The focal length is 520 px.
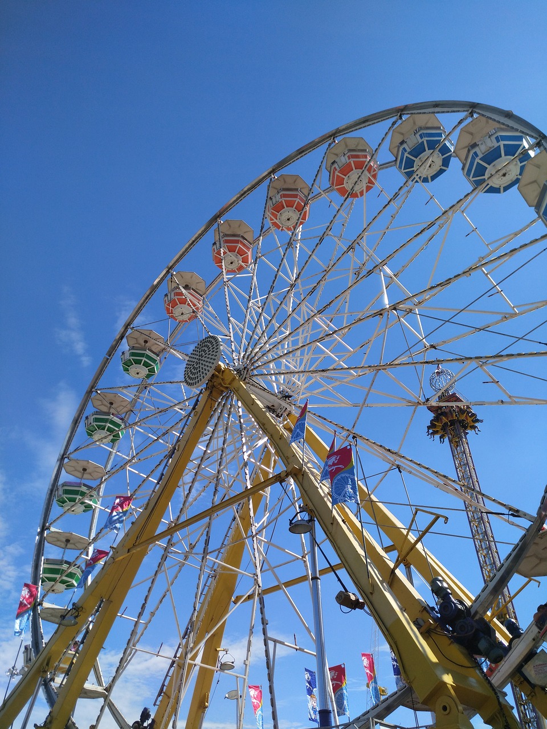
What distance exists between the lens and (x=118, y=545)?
11.7m

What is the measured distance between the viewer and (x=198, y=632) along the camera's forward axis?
12.8m

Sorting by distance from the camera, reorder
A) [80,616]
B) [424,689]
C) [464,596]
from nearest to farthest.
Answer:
[424,689], [464,596], [80,616]

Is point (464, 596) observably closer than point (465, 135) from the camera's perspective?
Yes

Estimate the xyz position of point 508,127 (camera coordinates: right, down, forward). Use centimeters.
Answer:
(469, -473, 1034)

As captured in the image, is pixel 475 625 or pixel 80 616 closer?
pixel 475 625

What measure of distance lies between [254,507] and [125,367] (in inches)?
263

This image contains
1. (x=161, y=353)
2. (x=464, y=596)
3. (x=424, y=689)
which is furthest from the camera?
(x=161, y=353)

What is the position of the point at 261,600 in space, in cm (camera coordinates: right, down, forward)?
(-22, 415, 909)

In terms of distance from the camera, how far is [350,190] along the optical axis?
12133 millimetres

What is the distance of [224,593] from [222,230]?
10.6 meters

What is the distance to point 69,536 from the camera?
17266mm

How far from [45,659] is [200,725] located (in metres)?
3.81

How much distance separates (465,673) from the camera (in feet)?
19.4

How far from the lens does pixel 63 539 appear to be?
1728 centimetres

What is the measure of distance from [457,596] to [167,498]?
6.29 m

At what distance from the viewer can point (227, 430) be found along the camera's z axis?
1307 centimetres

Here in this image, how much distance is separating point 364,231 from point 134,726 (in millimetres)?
11591

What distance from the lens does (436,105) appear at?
36.8 ft

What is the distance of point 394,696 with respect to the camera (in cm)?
614

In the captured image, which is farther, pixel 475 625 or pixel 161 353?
pixel 161 353

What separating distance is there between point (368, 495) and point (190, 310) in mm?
10442

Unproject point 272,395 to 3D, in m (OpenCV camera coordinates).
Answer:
(-0.04, 0.77, 12.85)
